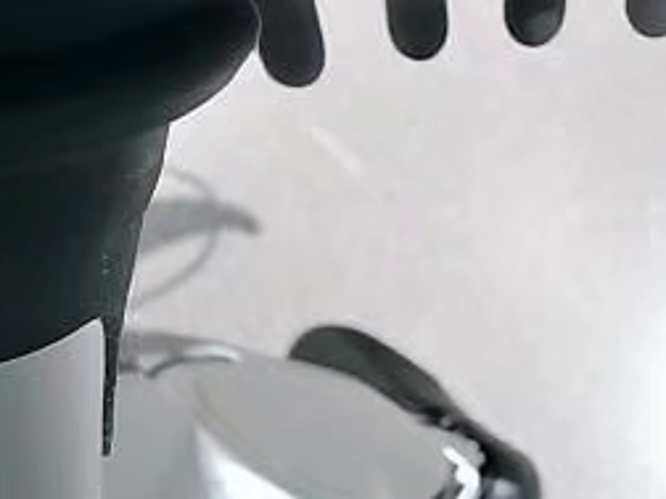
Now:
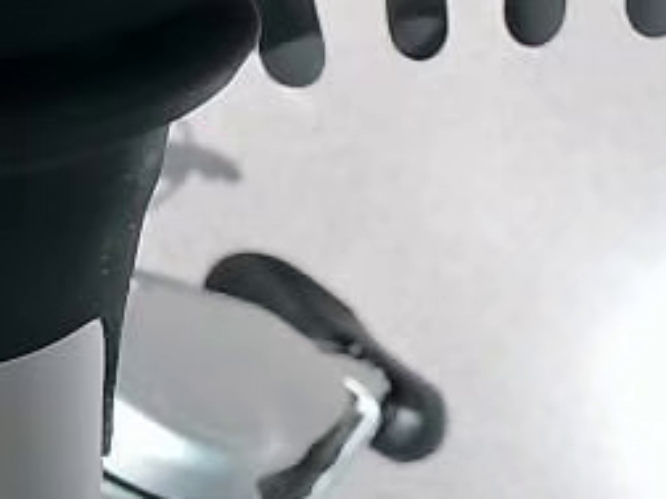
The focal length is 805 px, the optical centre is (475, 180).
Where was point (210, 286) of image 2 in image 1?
[299, 357]
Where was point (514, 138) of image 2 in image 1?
[584, 194]
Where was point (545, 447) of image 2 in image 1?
out of view
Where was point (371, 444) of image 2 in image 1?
out of view
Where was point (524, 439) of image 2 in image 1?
out of view
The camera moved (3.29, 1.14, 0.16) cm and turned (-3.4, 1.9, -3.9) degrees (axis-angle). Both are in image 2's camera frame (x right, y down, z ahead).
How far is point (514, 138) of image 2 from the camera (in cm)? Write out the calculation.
Same point in image 1: (584, 194)
Lens distortion: small
With the camera's turn undone = (584, 194) rotated by (3.4, -1.9, 3.9) degrees = (557, 153)
Shift in x = 557 - 514 = 43 px
Pixels from centre = 557 - 475 = 82 px
Depth = (focal length * move right - pixels from centre * move ahead) / shift = (805 * 3.29 - 82 * 0.16) / 43 = (2648.45 - 13.12) / 43 = 2635.33 / 43 = 61.3 cm
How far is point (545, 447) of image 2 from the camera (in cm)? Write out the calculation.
Same point in image 1: out of view, so can't triangulate
Depth by eye: about 57.8 cm
